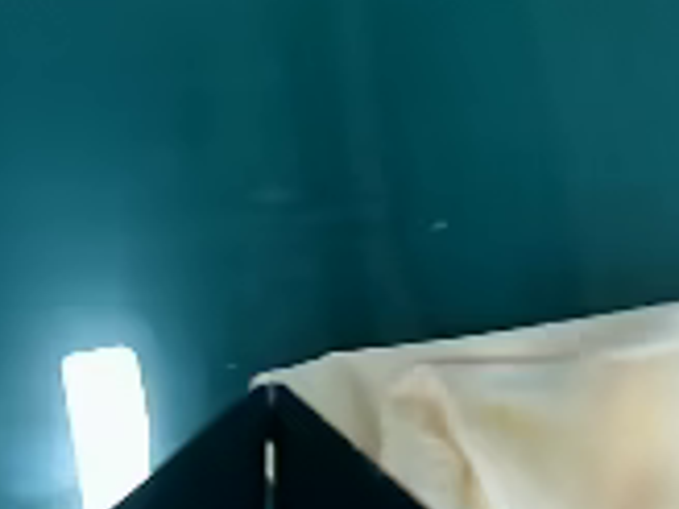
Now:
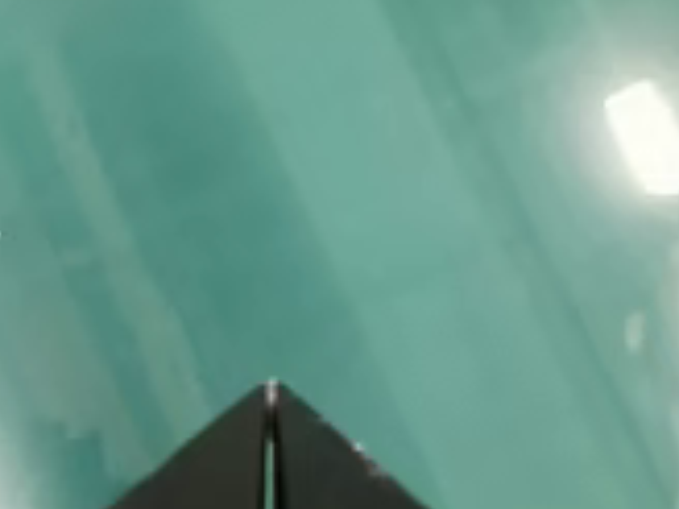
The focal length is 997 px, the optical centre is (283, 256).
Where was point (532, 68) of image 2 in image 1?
out of view
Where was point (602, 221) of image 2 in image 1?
out of view
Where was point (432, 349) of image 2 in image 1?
out of view
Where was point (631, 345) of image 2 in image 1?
out of view
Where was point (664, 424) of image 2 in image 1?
out of view
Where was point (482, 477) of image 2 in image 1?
out of view
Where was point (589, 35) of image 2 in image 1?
out of view
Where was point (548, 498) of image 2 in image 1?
out of view
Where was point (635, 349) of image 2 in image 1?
out of view
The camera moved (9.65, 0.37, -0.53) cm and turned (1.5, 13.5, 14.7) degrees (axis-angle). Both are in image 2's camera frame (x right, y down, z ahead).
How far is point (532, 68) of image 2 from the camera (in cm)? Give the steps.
In image 1: out of view, so can't triangulate
Depth by eye ≈ 54.2 cm
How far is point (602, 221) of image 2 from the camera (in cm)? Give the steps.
In image 1: out of view, so can't triangulate
Depth by eye ≈ 52.4 cm
